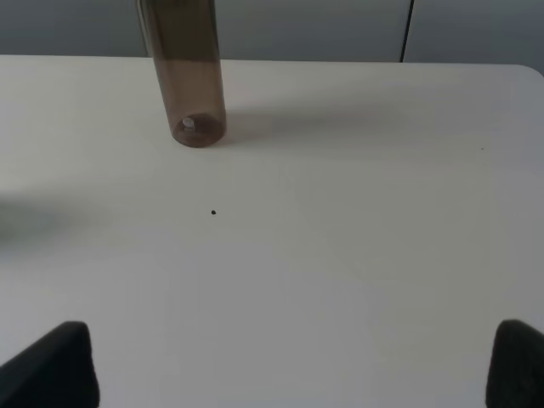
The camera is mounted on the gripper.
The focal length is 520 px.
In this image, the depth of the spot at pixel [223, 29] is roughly 0.70 meters.
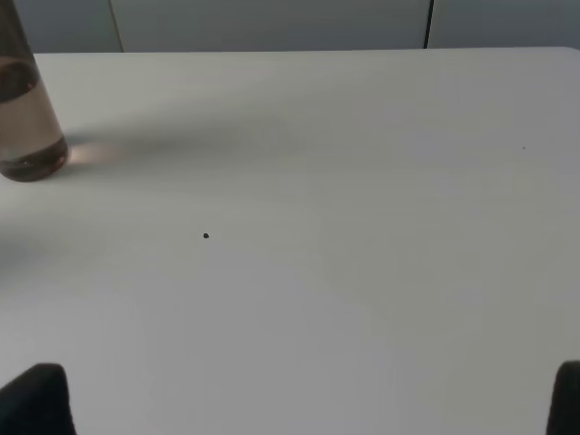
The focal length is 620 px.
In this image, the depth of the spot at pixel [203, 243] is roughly 0.39 meters.
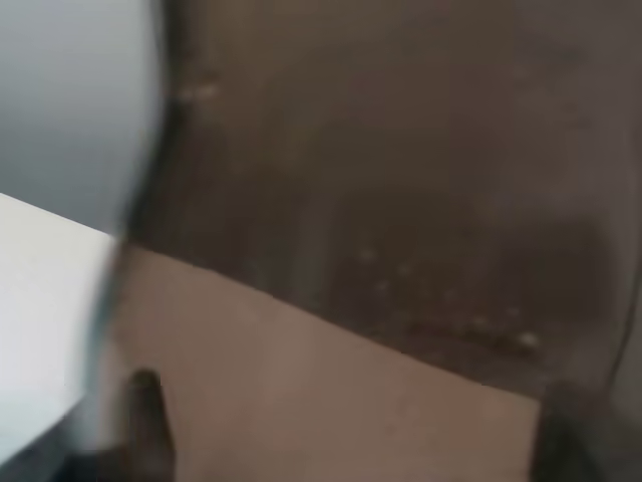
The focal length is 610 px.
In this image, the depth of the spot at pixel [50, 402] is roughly 0.31 meters.
